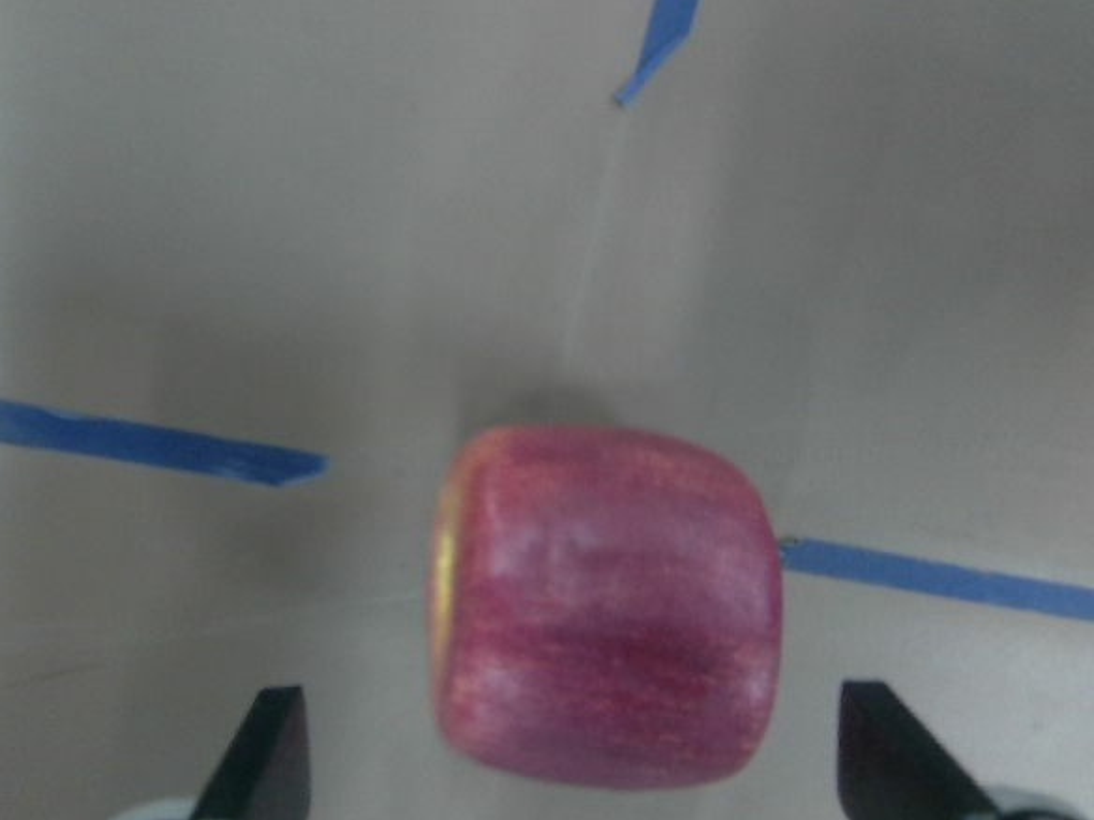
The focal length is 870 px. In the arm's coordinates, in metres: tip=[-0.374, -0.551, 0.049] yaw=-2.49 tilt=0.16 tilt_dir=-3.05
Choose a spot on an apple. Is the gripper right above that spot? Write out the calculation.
Apple: pixel (604, 583)
Where the gripper would land: (567, 702)
Gap right in the image ≈ 0.007 m
Gap up in the image ≈ 0.022 m
Image right, in the arm's axes = (cos(yaw), sin(yaw)) = (cos(-2.49), sin(-2.49)) = (-0.795, -0.606)
Image up, in the arm's axes = (-sin(yaw), cos(yaw)) = (0.606, -0.795)
Move = gap right · image right + gap up · image up = 0.007 · (-0.795, -0.606) + 0.022 · (0.606, -0.795) = (0.008, -0.022) m
New position = tip + move = (-0.374, -0.551) + (0.008, -0.022) = (-0.366, -0.573) m
Length of the move = √(0.008² + (-0.022)²) = 0.023 m
Lined up (within 0.02 m)? 0.023 ≥ 0.02, so no
